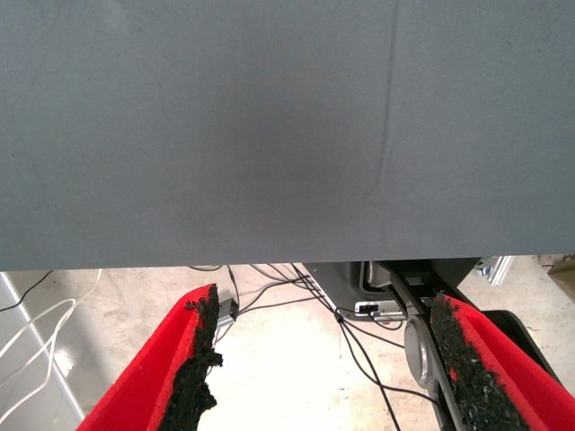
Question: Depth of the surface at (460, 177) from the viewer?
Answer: The depth of the surface at (460, 177) is 26.7 cm.

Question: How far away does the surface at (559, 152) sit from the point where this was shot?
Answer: Seen from the camera, the surface at (559, 152) lies at a depth of 26.0 cm.

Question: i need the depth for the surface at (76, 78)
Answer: The surface at (76, 78) lies at roughly 22.4 cm from the camera.

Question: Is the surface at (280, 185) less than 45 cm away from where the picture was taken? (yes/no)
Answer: Yes

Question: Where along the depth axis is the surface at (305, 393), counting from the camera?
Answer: Along the camera's viewing axis, the surface at (305, 393) is 177.9 cm out.

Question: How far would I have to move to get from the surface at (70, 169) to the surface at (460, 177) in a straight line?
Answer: Measured point to point, the surface at (70, 169) and the surface at (460, 177) are 29.1 cm apart.

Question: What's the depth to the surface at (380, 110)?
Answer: In camera coordinates, the surface at (380, 110) has a depth of 24.1 cm.

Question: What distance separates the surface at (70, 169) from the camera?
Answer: The surface at (70, 169) sits 25.3 cm from the camera.

